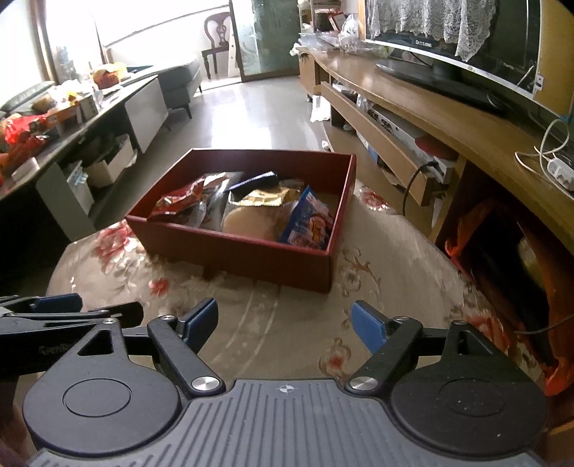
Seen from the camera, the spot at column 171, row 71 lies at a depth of 131 cm.
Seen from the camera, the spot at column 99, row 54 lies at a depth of 183 cm.
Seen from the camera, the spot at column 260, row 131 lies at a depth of 129 cm.
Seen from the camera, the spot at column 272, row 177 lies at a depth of 33 cm.
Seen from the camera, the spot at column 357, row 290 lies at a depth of 29 cm.
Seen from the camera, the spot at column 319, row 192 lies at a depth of 40 cm.
